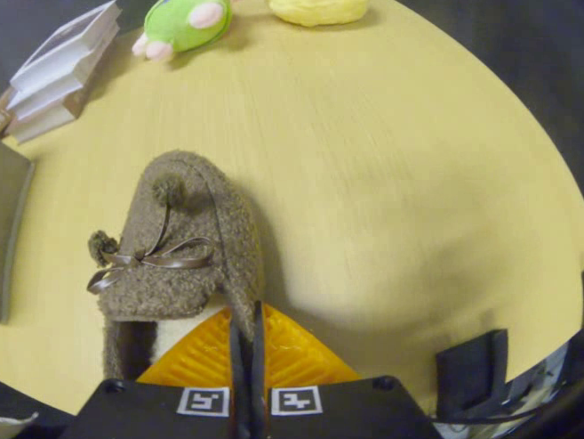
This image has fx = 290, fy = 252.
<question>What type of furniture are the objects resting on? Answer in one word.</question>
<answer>Table</answer>
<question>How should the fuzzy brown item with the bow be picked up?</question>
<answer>Gently pinch its soft fabric</answer>
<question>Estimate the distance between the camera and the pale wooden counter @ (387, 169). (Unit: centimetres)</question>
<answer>24.0 centimetres</answer>
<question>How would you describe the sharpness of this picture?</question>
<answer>Slightly soft and blurry</answer>
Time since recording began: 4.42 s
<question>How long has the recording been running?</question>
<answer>The recording has been running for 4.42 s.</answer>
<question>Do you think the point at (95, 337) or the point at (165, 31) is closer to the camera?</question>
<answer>the point at (95, 337)</answer>
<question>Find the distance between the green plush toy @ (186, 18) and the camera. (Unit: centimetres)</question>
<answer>26.8 centimetres</answer>
